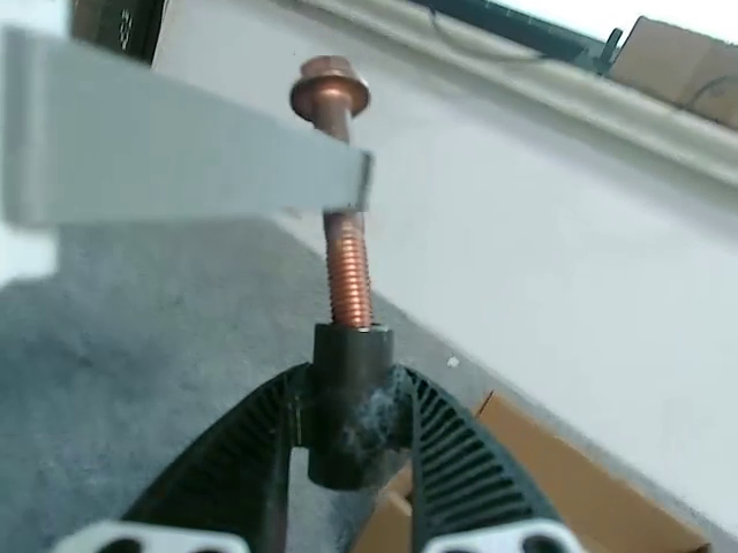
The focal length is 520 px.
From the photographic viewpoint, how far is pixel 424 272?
1.741 ft

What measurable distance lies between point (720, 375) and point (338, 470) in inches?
15.95

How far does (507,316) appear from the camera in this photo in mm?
492

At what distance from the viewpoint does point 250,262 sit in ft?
1.652

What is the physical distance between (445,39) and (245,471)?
17.80 inches

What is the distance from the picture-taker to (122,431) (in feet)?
0.889

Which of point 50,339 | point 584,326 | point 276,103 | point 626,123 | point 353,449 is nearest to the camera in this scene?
point 353,449

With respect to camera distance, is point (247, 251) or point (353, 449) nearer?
point (353, 449)

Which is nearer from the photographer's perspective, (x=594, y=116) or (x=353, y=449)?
(x=353, y=449)

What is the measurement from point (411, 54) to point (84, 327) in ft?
1.223

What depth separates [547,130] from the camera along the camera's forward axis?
45.2 cm

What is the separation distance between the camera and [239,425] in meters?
0.103

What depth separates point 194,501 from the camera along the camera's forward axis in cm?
8.1

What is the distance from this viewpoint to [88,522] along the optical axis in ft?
0.727

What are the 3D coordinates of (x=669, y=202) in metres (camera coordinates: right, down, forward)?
(0.226, -0.059, 0.412)

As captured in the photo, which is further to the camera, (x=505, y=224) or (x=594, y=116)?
(x=505, y=224)

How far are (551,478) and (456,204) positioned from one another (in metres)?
0.262

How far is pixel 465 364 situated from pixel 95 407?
319 mm

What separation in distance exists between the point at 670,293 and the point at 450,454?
1.279ft

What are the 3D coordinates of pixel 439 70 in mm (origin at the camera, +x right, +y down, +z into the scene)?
(54, -196, 493)

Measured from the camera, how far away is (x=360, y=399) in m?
0.117

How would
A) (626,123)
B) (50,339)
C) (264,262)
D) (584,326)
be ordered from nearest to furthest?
(50,339) → (626,123) → (584,326) → (264,262)

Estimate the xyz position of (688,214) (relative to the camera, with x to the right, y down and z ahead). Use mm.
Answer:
(238, -49, 407)
